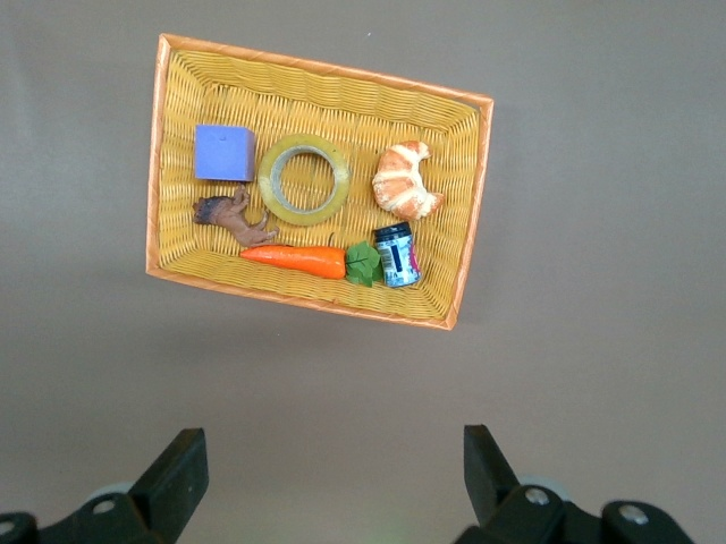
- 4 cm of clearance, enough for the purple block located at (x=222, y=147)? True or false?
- false
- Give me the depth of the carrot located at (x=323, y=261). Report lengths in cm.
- 57.3 cm
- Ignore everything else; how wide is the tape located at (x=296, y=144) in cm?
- 11.4 cm
